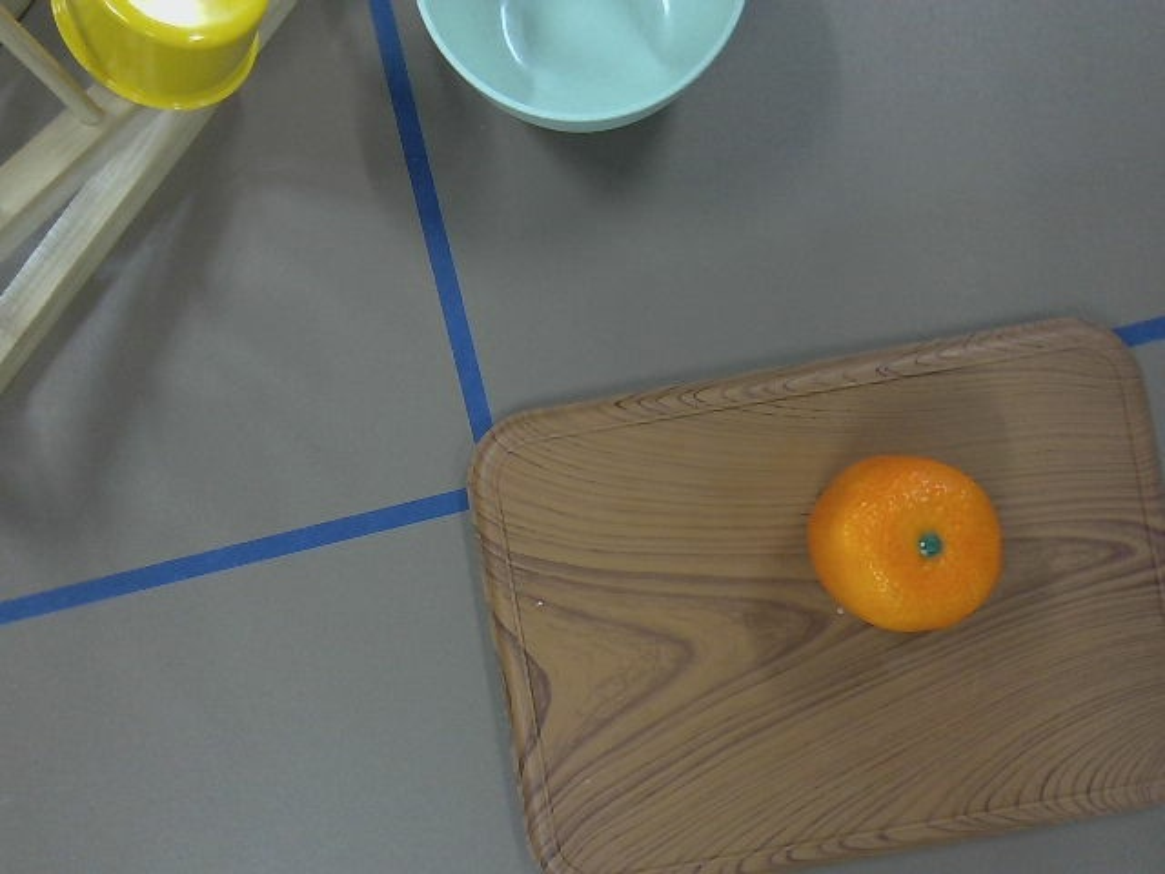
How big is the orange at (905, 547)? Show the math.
True span ≈ 6.8 cm
Endpoints: (905, 456), (905, 630)
Span in pixels = 630 − 456 = 174 px
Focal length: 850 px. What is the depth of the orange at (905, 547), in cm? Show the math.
Distance = focal length × true span / span in pixels = 850 × 6.8 / 174 = 33.2 cm
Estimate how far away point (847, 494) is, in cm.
33.6
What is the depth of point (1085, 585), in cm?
36.3
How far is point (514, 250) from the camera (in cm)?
38.6
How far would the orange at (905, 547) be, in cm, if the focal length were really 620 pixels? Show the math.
Distance = focal length × true span / span in pixels = 620 × 6.8 / 174 = 24.2 cm
